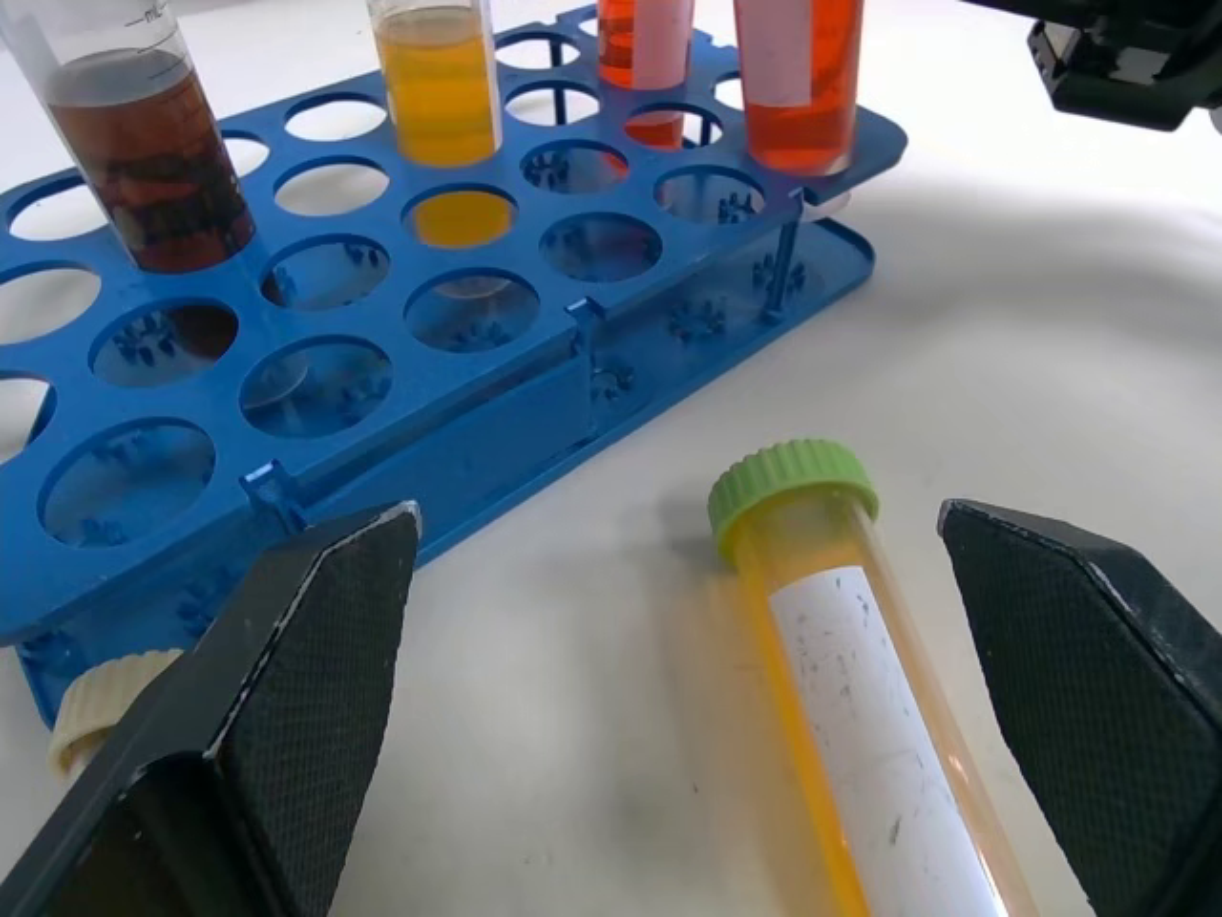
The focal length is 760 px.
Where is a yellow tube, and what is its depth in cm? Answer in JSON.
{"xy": [913, 841], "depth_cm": 11.4}
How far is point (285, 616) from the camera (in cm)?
6.5
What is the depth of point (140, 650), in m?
0.148
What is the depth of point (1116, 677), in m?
0.067
